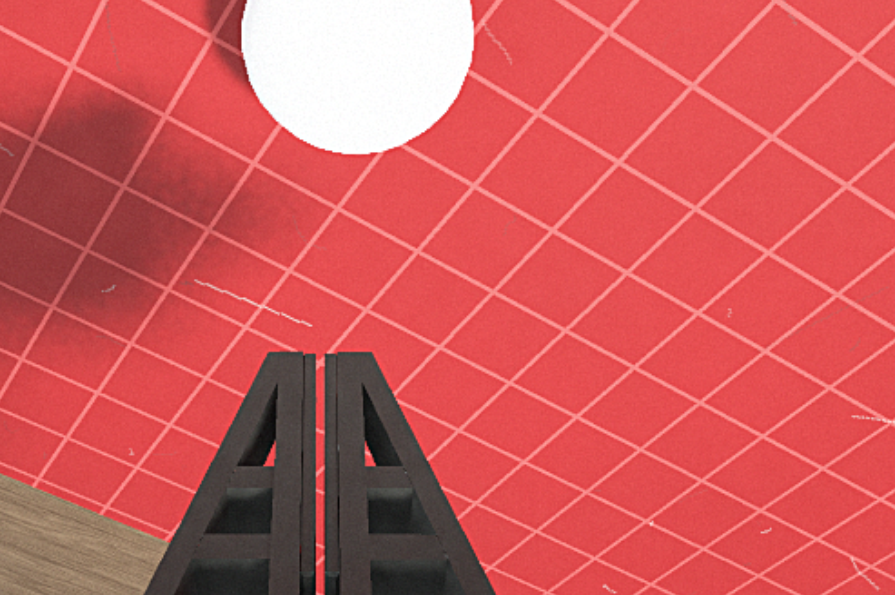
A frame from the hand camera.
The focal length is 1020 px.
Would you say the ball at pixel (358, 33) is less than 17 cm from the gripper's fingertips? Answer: yes
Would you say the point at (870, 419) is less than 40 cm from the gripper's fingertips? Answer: yes
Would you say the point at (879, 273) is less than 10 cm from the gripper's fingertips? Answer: no
